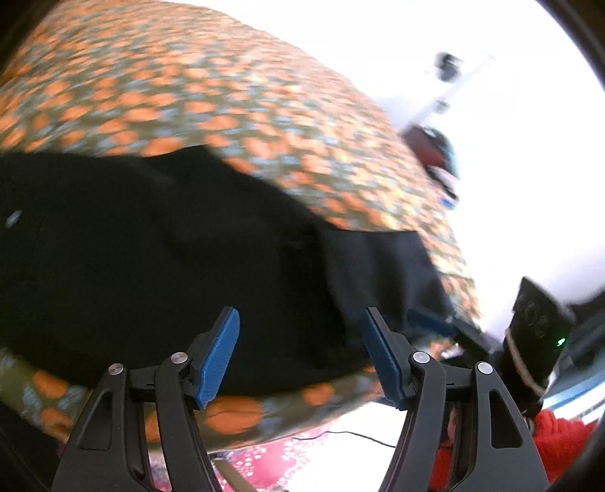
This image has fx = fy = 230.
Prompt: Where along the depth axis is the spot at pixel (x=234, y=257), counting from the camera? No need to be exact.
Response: Maybe 21 centimetres.

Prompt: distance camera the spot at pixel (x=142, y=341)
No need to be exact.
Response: 13 centimetres, roughly.

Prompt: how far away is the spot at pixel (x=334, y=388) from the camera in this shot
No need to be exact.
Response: Maybe 19 centimetres.

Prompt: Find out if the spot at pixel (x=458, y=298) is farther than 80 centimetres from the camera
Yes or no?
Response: no

